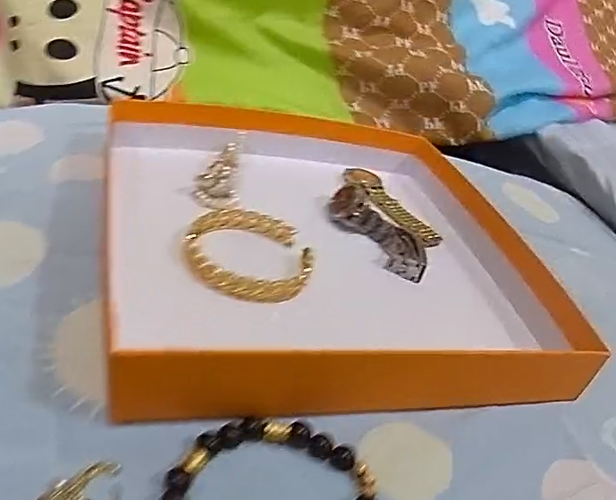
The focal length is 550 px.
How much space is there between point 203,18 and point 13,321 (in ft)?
1.134

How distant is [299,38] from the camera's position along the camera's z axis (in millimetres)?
480

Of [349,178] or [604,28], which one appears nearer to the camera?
[349,178]

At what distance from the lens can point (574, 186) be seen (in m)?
0.478

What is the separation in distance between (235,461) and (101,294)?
0.289 feet

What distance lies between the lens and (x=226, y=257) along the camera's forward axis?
24.7 centimetres

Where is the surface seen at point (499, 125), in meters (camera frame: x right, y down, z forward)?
(0.182, -0.125, 0.501)

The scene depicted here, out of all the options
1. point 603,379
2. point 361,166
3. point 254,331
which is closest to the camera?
point 254,331

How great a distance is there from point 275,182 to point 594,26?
0.612 metres

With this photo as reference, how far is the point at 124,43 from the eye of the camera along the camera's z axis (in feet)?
1.353

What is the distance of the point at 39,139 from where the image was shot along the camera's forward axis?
0.304m

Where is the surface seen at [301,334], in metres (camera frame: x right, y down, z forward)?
(-0.002, 0.034, 0.217)

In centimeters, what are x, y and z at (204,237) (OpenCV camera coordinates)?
(-4.8, -0.6, 25.6)

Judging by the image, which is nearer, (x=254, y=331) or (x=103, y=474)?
(x=103, y=474)

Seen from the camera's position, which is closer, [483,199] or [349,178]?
[483,199]

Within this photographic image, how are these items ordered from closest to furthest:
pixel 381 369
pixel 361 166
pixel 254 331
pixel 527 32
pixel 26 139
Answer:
pixel 381 369 < pixel 254 331 < pixel 26 139 < pixel 361 166 < pixel 527 32

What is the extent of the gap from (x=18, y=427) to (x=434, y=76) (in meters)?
0.444

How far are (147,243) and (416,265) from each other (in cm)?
12.8

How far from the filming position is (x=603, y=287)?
33.9 centimetres

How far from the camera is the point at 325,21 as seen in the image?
49.0 centimetres

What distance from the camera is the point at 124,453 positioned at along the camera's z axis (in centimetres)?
15.2

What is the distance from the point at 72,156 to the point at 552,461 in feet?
0.938

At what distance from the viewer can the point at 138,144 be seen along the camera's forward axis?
0.313 m
